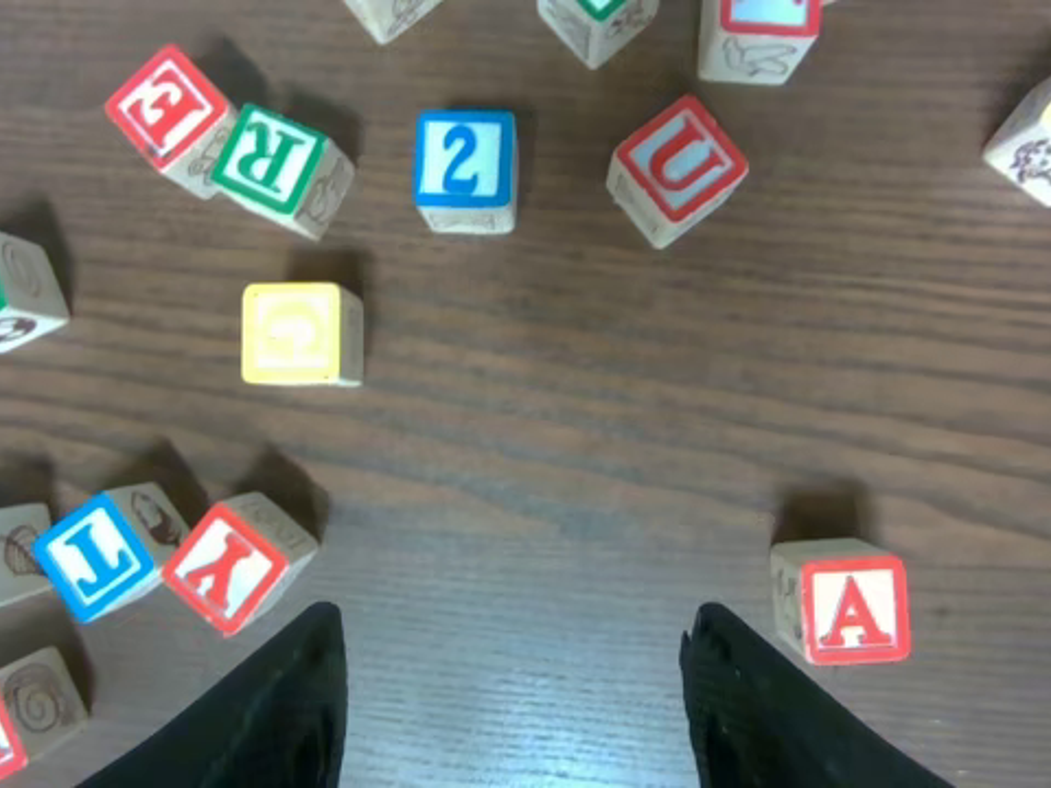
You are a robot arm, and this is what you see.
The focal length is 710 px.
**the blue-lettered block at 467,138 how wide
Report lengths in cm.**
3.1 centimeters.

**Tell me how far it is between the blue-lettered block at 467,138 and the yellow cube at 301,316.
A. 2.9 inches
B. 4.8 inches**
A

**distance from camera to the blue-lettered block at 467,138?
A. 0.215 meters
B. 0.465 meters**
A

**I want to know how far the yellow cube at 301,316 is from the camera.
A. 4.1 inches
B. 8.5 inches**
B

